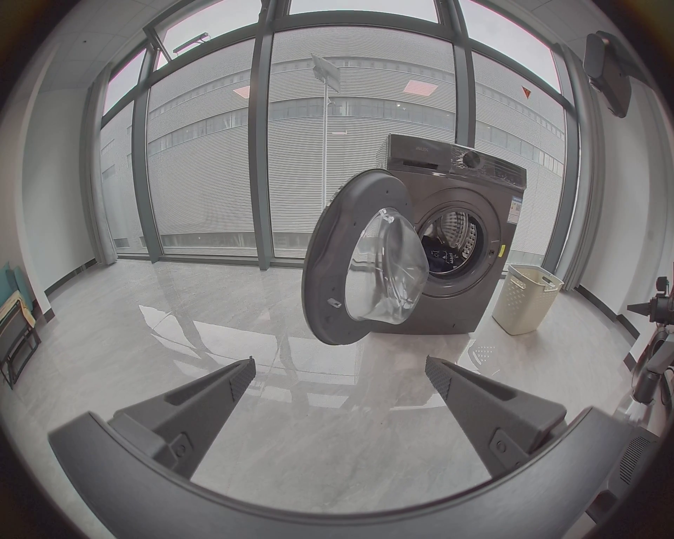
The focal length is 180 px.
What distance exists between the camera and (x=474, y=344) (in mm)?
755

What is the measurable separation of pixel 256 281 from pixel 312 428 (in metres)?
1.056

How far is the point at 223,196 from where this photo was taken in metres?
1.326

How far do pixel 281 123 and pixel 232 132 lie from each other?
1.333 feet

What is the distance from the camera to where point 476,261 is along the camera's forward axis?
0.653 metres

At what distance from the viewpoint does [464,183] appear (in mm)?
515

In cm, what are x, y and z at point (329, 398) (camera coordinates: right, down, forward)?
(-2.5, 45.6, 56.2)

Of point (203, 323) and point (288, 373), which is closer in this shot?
point (288, 373)

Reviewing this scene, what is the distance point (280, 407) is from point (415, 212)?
823mm

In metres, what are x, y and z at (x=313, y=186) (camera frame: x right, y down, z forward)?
(-0.171, -0.617, 1.283)

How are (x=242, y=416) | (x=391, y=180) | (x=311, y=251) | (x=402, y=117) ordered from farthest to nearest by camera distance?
(x=402, y=117), (x=242, y=416), (x=391, y=180), (x=311, y=251)

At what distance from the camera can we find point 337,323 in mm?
377

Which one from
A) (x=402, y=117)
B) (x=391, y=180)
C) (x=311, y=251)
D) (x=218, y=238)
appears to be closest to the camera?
(x=311, y=251)

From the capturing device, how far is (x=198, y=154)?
1.166 m

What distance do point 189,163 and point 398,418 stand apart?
2.210 m

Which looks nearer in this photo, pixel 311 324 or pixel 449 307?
pixel 311 324

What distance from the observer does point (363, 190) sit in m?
0.305

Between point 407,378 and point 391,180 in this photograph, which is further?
point 407,378

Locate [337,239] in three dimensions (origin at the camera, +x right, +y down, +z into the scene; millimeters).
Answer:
(2, -49, 304)

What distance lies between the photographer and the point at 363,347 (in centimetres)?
77.7

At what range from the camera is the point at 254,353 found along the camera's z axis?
2.345 ft

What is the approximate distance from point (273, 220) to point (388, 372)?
1.325m

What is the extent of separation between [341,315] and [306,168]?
1213 mm
